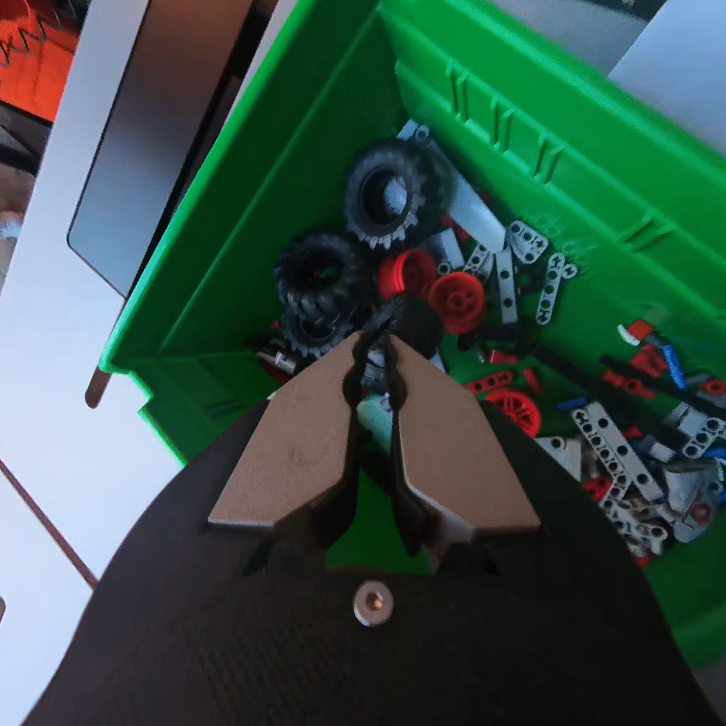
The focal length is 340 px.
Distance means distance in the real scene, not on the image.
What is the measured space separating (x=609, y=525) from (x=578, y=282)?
6.27 inches

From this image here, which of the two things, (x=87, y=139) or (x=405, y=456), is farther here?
(x=87, y=139)

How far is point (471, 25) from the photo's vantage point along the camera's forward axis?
0.107m

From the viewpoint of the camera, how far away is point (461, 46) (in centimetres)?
11.9

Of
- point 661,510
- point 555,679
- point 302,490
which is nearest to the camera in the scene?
point 555,679

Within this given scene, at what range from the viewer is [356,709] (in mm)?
40

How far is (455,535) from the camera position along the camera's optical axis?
65mm

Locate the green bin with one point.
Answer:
[245,141]

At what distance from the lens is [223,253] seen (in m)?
0.177

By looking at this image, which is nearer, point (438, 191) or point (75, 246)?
point (438, 191)

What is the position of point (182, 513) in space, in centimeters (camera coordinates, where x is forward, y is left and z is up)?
(6.7, 3.5, -3.0)

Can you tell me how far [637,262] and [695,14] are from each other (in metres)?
0.125

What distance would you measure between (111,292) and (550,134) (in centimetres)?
35.7

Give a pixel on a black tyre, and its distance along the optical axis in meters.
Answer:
(414, 327), 0.151 meters

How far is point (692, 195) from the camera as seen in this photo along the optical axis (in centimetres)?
9.4

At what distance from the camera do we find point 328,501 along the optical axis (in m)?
0.070

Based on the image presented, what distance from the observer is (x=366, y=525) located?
0.200 metres

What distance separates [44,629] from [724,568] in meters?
0.628

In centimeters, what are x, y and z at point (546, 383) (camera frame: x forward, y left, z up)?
(19.1, -10.7, -1.2)
